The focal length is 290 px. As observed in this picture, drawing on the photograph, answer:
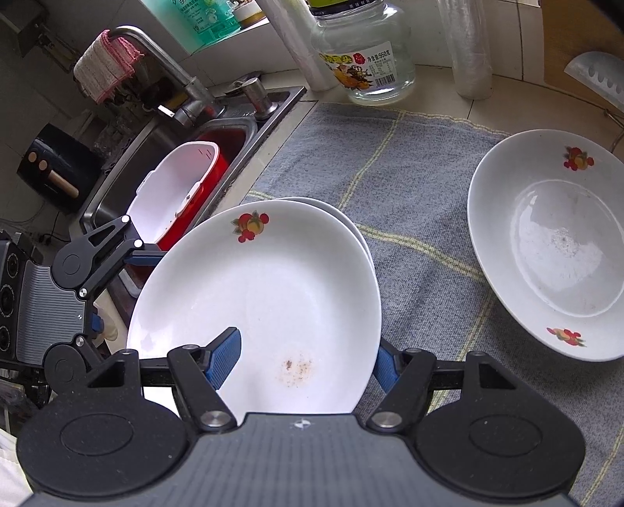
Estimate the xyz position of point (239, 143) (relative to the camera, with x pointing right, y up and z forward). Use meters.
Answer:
(-0.095, 0.188, 0.410)

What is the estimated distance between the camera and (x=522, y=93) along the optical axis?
0.21m

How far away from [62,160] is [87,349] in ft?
2.97

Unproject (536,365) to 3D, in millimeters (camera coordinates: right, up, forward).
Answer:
(151, -64, 134)

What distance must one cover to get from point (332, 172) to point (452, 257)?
0.15 metres

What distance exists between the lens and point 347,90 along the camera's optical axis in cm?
30.7

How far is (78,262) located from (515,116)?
1.419ft

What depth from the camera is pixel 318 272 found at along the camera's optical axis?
0.556 feet

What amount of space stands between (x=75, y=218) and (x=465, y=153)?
41.31 inches

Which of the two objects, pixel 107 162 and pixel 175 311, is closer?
pixel 175 311

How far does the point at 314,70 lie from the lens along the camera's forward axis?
0.34m

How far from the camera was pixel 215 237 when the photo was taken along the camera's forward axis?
202 millimetres

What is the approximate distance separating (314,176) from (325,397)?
223mm

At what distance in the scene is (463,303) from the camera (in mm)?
176

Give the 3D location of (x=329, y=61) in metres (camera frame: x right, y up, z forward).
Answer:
(0.030, 0.228, 0.264)

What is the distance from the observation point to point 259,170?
1.121 ft

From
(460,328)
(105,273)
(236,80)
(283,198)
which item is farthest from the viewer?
(236,80)

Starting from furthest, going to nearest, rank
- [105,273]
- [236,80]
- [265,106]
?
[236,80], [265,106], [105,273]

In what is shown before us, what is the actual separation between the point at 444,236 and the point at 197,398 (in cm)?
19.7

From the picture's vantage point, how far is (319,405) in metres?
0.14

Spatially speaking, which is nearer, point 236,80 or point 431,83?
point 431,83

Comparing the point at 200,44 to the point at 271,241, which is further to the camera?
the point at 200,44

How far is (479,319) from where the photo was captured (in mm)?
167
